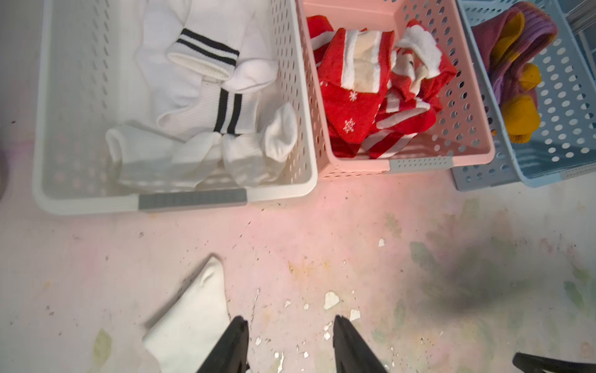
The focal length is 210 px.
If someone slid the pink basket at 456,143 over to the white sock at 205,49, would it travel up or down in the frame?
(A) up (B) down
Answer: A
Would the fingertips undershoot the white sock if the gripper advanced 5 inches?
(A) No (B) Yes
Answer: B
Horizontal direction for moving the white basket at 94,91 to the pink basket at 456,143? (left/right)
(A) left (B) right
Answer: B
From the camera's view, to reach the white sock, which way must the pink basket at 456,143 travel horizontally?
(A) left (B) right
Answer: A
